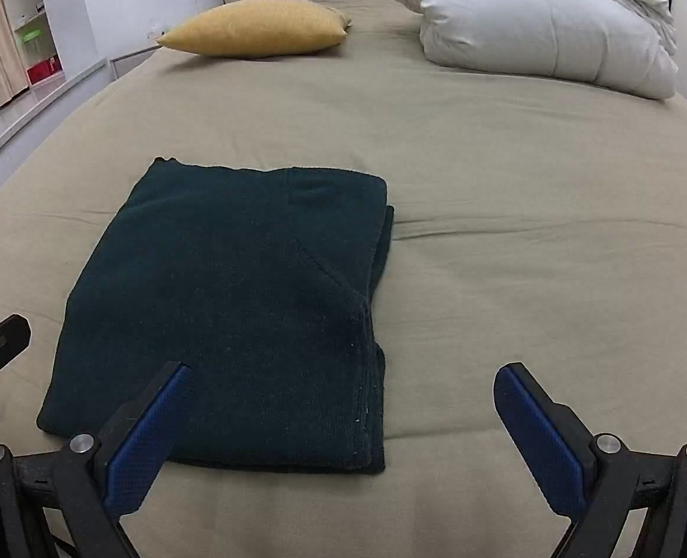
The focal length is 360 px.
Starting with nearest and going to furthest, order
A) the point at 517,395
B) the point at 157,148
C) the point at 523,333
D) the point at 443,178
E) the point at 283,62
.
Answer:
the point at 517,395 → the point at 523,333 → the point at 443,178 → the point at 157,148 → the point at 283,62

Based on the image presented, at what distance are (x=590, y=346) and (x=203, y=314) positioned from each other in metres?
0.242

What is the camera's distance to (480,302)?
21.6 centimetres

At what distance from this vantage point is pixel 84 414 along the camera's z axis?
16.5 centimetres

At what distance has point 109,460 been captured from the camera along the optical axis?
0.204 feet

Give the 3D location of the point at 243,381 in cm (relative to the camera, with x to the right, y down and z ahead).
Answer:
(-5.2, 5.4, 17.9)

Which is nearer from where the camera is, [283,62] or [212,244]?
[212,244]

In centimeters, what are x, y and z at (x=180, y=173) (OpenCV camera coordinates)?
(-15.4, -9.9, 30.9)

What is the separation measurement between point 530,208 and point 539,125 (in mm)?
191

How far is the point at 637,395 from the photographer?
0.531ft

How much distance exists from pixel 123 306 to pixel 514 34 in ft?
1.877

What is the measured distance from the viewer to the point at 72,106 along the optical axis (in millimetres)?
1267

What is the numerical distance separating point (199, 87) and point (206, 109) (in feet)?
0.410

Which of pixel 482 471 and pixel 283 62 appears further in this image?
pixel 283 62

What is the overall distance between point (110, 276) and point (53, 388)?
93 mm

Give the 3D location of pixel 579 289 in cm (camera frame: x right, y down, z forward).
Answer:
(16.7, 0.8, 21.9)

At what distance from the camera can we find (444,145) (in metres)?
0.346

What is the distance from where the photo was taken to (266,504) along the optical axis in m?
0.142

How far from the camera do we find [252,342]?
0.637 ft

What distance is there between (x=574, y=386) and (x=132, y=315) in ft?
0.903

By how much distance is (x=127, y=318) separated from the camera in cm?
20.5

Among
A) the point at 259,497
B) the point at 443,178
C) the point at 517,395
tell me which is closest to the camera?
the point at 517,395
